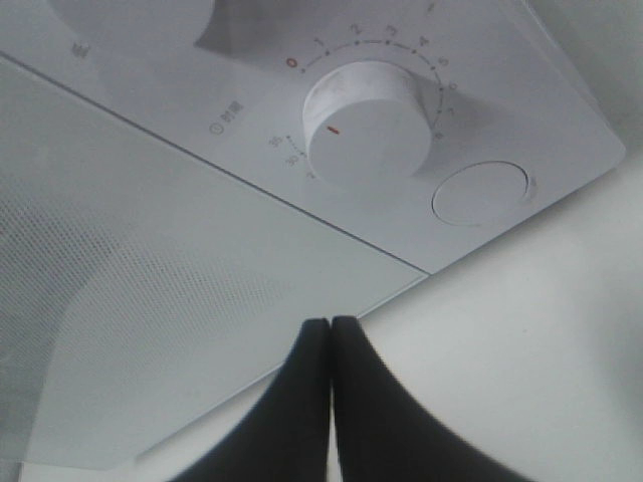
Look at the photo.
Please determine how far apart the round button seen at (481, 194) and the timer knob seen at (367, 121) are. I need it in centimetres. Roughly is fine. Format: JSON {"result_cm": 7}
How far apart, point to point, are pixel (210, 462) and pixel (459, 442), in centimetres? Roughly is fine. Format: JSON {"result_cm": 3}
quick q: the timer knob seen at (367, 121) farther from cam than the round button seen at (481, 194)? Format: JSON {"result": false}
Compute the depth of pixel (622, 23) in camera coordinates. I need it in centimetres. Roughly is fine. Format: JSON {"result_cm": 23}
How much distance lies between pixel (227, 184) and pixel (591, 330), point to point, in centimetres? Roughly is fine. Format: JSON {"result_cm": 14}
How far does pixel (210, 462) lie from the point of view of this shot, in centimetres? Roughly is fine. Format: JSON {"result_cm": 6}
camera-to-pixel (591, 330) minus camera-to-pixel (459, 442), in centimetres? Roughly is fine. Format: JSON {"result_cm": 12}
